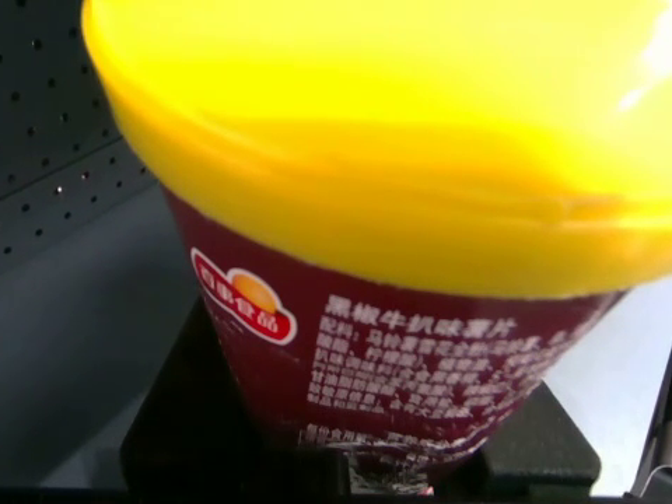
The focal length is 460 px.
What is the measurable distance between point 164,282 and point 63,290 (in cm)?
7.0

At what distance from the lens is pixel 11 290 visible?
0.30 metres

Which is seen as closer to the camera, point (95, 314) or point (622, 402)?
point (95, 314)

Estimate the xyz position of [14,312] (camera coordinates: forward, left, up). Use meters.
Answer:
(0.288, 0.217, -0.041)

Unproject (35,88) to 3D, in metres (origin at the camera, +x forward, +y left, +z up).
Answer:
(0.276, 0.193, 0.105)

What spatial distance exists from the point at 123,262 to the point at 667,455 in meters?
0.47

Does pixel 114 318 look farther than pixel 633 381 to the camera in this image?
No

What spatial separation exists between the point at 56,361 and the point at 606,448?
449 millimetres

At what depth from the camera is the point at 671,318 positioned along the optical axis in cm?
53.1

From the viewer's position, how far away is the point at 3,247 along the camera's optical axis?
0.978ft

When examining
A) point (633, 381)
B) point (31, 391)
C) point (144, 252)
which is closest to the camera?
point (31, 391)

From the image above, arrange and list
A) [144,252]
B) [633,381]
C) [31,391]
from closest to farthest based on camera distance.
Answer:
[31,391]
[144,252]
[633,381]

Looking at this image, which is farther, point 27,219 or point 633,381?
point 633,381

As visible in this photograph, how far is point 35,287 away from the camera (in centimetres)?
30.3

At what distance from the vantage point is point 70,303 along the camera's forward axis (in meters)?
0.30

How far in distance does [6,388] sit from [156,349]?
9.0 cm

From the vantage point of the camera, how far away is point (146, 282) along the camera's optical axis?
32.5 centimetres

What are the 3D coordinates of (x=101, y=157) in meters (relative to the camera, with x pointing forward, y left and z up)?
(0.336, 0.180, 0.073)

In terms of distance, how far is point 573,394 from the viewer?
1.438 ft

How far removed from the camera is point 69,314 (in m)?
0.30

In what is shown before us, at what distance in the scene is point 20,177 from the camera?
0.29m

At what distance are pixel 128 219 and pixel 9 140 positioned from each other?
0.344 ft

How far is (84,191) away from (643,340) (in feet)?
1.82
